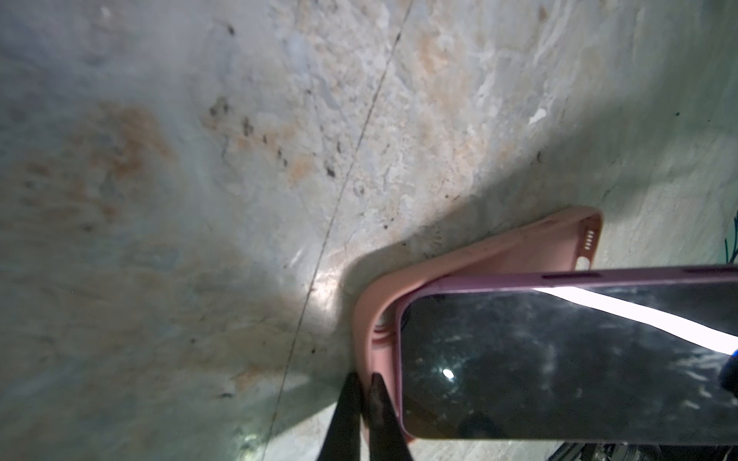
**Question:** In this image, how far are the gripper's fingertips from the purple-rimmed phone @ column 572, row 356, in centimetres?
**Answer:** 8cm

